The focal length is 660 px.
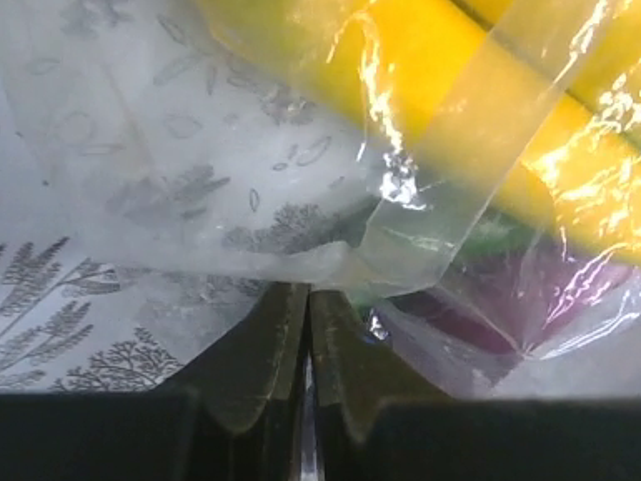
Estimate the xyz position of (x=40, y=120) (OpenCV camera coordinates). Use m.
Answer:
(-0.060, -0.026, 0.138)

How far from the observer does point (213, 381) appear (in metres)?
0.083

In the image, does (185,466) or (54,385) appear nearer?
(185,466)

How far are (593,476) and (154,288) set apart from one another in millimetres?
157

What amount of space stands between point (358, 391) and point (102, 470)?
51 millimetres

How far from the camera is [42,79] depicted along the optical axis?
13.4 cm

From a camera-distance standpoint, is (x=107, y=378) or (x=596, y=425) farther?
(x=107, y=378)

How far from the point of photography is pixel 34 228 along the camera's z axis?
152 mm

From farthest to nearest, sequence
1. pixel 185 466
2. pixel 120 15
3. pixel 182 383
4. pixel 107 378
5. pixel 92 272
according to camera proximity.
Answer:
pixel 107 378 → pixel 92 272 → pixel 120 15 → pixel 182 383 → pixel 185 466

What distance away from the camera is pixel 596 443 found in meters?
0.033

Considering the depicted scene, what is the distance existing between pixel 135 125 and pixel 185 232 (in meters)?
0.034

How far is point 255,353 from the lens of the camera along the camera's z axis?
0.309 ft

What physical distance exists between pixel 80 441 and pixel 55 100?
0.121 m

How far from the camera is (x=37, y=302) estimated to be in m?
0.163

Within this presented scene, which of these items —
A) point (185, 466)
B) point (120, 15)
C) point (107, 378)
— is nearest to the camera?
point (185, 466)

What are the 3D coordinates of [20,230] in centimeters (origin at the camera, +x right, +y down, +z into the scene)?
(-7.0, -0.2, 15.1)

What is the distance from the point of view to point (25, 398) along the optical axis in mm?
34

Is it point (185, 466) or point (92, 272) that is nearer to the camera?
point (185, 466)

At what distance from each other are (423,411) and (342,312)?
0.263 ft

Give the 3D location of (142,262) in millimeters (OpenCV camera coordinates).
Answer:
(-47, 6, 171)

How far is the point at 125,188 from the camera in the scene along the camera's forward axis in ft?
0.515

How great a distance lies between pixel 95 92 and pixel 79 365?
8.0cm

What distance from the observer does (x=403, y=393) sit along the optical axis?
0.268 feet
